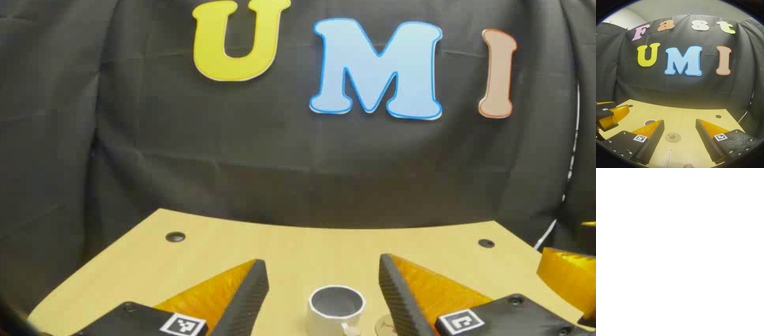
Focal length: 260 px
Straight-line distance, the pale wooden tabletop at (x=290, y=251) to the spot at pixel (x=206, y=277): 22 centimeters.
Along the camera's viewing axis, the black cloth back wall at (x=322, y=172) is 69 centimeters out.
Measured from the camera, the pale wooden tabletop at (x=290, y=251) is 58 centimeters away.
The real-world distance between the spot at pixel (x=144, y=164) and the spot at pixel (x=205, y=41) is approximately 48 centimeters.
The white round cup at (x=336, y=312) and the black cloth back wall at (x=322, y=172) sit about 44 centimeters from each other.
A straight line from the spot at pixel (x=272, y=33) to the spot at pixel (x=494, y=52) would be 68 centimeters long.
